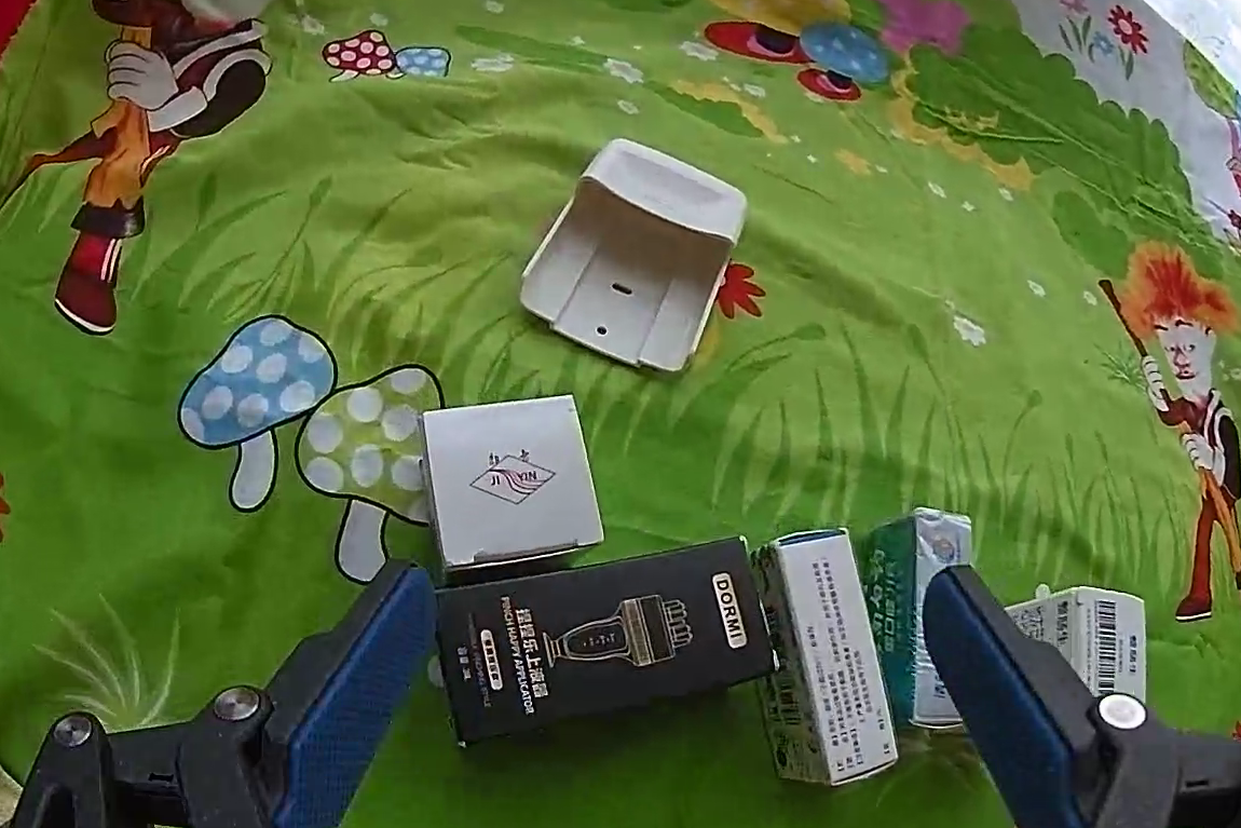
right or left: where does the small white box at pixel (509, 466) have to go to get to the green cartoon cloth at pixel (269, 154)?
Left
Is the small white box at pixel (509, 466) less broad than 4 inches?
Yes
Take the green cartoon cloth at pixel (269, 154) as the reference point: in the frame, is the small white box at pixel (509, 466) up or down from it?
Down
